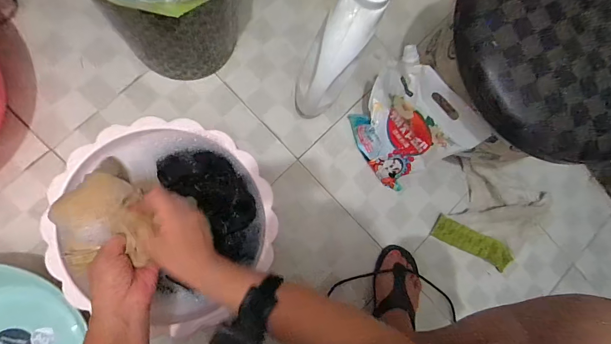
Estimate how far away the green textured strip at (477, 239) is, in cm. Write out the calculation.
Edges: (434, 222), (511, 262)
True span ≈ 18.0 cm
Span in pixels = √((511 - 434)² + (262 - 222)²) = 87 px
Focal length ≈ 340 px
Depth = focal length × true span / span in pixels = 340 × 18.0 / 87 = 70.3 cm
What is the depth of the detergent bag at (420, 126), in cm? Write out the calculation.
Edges: (403, 48), (487, 139)
True span ≈ 21.2 cm
Span in pixels = √((487 - 403)² + (139 - 48)²) = 124 px
Depth = focal length × true span / span in pixels = 340 × 21.2 / 124 = 58.1 cm
